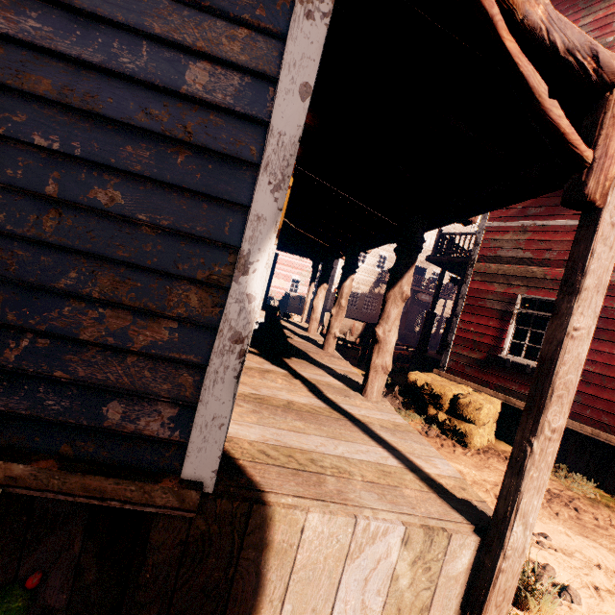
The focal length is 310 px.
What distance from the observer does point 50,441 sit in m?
1.54

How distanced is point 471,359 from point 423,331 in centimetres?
468

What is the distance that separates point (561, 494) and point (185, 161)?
7.08 metres

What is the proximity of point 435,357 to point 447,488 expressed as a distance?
33.3 feet

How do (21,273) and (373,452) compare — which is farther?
(373,452)

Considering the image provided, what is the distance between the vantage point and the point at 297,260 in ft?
93.3

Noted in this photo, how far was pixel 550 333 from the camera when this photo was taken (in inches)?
70.7

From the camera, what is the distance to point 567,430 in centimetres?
616

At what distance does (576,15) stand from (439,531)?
11.1m

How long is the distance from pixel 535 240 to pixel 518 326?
2.00m

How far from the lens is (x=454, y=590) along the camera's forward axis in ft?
6.23

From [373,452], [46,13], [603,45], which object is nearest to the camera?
[46,13]

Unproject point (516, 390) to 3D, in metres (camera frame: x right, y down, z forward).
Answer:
(4.64, 1.84, 6.82)

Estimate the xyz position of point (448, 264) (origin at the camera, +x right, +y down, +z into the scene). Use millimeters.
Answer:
(5705, -1733, 12461)

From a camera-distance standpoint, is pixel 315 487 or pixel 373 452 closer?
pixel 315 487

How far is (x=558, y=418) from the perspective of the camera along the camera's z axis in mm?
1730

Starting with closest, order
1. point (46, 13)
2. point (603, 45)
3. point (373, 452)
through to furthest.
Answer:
point (46, 13), point (373, 452), point (603, 45)

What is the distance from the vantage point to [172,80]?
1476mm

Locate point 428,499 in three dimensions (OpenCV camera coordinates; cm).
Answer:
(82, 131, 210)

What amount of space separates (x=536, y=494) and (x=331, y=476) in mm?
1194

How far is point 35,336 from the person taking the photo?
1502 millimetres

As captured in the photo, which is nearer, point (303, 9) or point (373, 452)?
point (303, 9)

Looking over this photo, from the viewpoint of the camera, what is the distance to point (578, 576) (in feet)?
10.6
